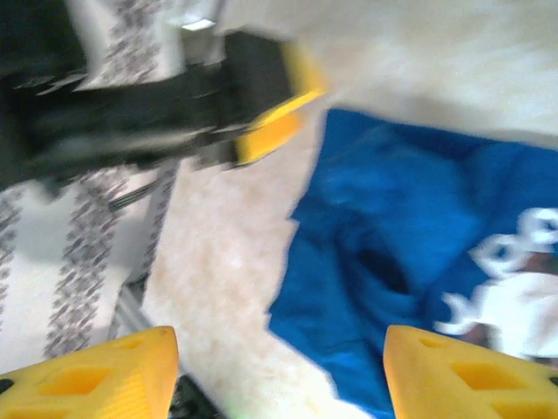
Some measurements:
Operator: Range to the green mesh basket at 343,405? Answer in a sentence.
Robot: The camera can't see the green mesh basket from here.
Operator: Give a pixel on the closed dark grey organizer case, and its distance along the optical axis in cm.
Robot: I can't find the closed dark grey organizer case in this picture.
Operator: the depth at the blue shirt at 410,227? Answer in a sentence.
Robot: It's 22.3 cm away.
